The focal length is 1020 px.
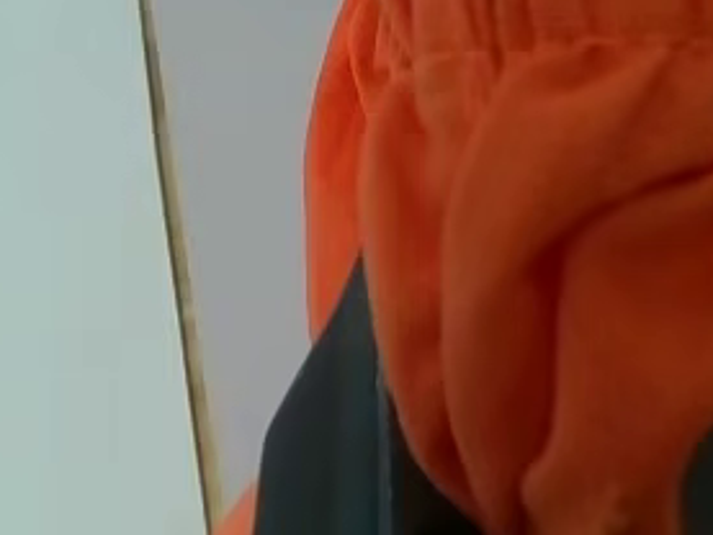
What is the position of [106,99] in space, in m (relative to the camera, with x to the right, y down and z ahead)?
(-0.094, -0.064, 0.378)

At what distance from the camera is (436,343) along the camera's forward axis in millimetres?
63

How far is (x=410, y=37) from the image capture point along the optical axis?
64 mm

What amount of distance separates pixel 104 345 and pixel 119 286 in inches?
0.82

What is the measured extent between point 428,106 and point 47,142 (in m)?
0.345

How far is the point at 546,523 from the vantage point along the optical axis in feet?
0.205

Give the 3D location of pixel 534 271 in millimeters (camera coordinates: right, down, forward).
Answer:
(10, 0, 60)

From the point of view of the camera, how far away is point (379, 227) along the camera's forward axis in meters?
0.064

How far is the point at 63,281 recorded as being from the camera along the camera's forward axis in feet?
1.199

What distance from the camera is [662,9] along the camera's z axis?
5.9cm

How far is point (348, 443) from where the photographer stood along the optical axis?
0.066 meters

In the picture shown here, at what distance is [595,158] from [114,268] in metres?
0.317

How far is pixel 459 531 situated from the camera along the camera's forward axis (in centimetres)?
6.5

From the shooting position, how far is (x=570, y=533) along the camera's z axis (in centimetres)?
6.2

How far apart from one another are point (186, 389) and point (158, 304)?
0.032 meters

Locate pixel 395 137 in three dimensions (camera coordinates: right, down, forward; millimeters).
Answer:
(2, -8, 64)
